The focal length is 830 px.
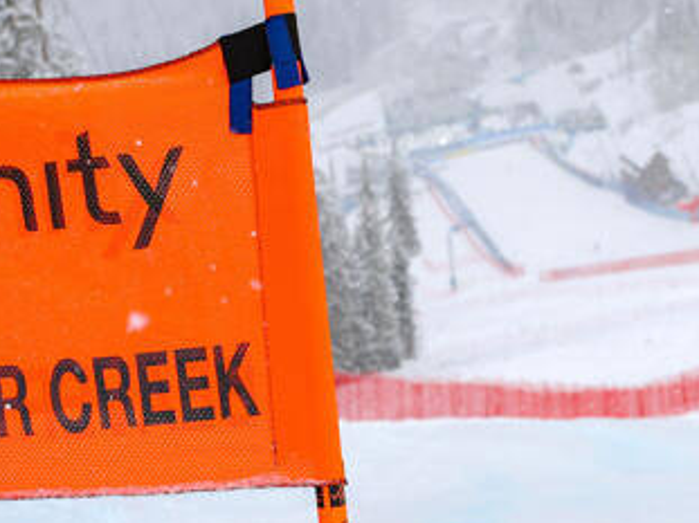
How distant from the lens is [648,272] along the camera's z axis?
2321 inches

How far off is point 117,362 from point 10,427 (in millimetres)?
369

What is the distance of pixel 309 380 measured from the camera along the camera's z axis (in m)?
2.31

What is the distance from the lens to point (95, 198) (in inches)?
92.2

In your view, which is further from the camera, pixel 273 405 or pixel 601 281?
pixel 601 281

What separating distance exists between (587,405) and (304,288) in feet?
82.6

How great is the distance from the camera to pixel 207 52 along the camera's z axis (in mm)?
2299

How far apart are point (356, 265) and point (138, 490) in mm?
44207

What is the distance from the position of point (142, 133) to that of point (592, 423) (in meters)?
10.5

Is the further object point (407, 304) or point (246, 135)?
point (407, 304)

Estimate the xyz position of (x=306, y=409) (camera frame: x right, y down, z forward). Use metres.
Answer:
(-0.12, 0.41, 2.30)

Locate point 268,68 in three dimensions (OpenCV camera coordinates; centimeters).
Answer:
(-22, -52, 224)

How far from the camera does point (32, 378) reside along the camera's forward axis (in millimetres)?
2374

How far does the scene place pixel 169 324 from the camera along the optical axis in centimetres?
234

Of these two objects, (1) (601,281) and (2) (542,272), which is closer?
(1) (601,281)

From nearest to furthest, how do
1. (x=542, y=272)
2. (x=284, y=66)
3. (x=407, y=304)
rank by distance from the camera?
(x=284, y=66) < (x=407, y=304) < (x=542, y=272)

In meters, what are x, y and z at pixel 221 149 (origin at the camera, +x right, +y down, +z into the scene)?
(-0.35, -0.31, 2.30)

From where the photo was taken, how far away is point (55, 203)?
2.34 metres

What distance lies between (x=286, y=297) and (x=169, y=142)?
0.54 metres

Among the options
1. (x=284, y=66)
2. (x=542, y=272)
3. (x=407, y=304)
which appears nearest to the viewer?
(x=284, y=66)

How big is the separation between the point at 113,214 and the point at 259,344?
549mm

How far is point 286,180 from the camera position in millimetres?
2289

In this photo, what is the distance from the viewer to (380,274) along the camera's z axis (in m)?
47.6
